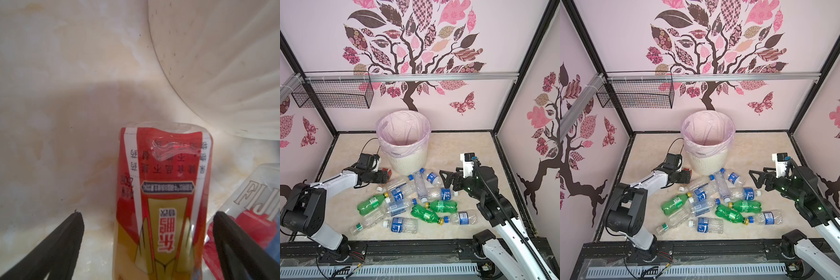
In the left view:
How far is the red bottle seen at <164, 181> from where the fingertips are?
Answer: Roughly 3.3 cm.
